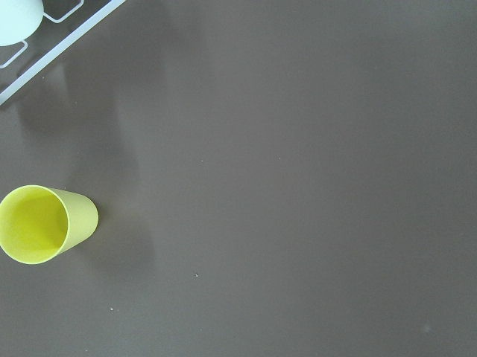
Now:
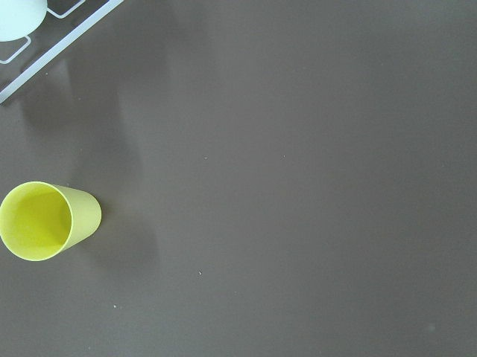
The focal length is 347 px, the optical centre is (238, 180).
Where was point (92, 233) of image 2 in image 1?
[89, 236]
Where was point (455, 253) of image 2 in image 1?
[449, 254]
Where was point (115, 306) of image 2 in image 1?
[111, 309]
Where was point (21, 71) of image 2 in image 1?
[17, 76]
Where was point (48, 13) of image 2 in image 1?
[44, 17]
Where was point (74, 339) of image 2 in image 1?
[71, 342]
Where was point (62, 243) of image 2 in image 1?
[59, 246]
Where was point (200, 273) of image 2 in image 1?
[197, 275]
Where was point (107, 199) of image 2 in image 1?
[104, 202]
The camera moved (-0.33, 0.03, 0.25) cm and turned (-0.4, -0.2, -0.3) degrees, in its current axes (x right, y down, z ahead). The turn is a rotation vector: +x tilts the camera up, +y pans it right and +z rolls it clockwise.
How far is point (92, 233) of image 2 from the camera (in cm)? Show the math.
In image 1: (89, 236)
Lens distortion: small
Corrected for the turn = (89, 236) rotated by (0.4, 0.2, 0.3) degrees = (90, 233)
Parallax in x = 90 - 92 = -2 px, too small to triangulate
Depth ≈ 40.7 cm
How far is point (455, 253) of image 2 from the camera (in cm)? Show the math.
In image 1: (449, 254)
Lens distortion: small
Corrected for the turn = (449, 254) rotated by (0.4, 0.2, 0.3) degrees = (450, 253)
Parallax in x = 450 - 455 = -5 px, too small to triangulate
Depth ≈ 38.3 cm
